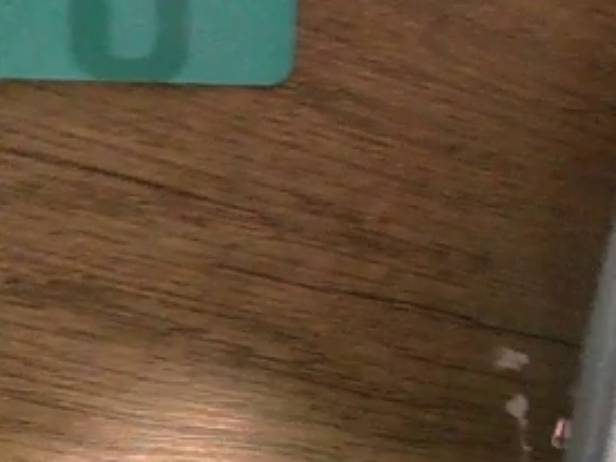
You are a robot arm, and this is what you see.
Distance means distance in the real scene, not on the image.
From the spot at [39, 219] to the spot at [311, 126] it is 36 mm.
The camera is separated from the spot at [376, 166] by 119 mm.
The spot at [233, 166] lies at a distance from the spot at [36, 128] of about 24 mm.
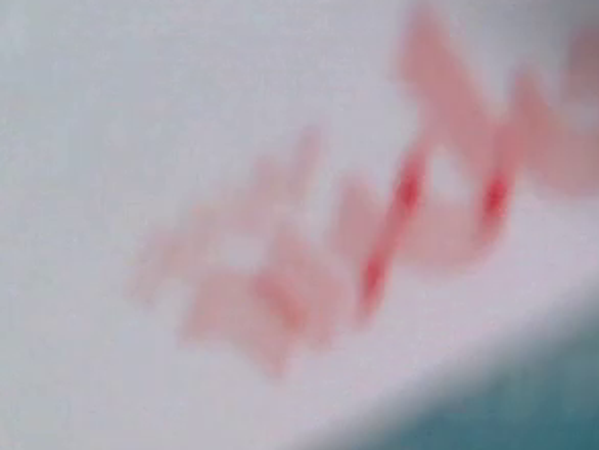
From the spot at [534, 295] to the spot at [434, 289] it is 16 mm.
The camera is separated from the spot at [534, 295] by 112 mm.
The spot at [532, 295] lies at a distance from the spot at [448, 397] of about 19 mm.
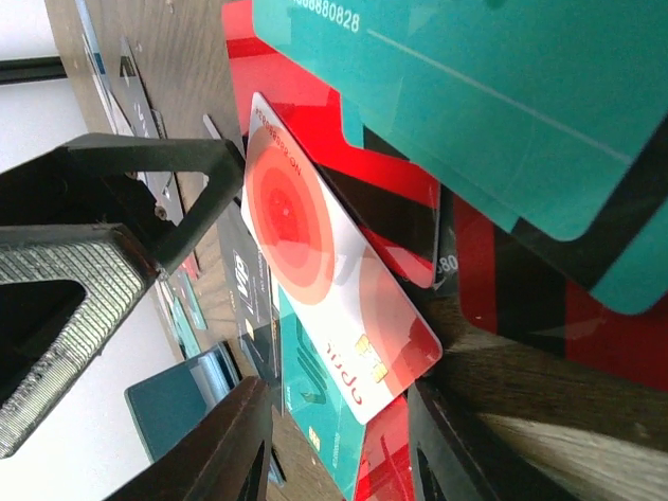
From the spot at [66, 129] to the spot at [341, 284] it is 863 mm.
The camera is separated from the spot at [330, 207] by 99 mm.
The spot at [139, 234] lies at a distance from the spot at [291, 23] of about 116 mm.
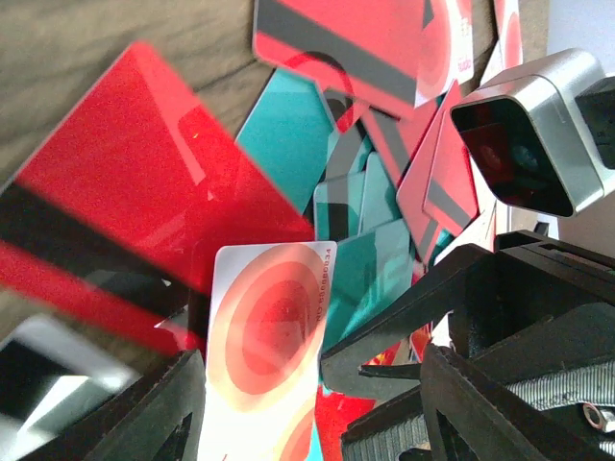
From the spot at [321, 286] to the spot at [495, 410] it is 78 mm.
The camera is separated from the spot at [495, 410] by 61 mm.
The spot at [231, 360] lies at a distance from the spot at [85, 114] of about 72 mm.
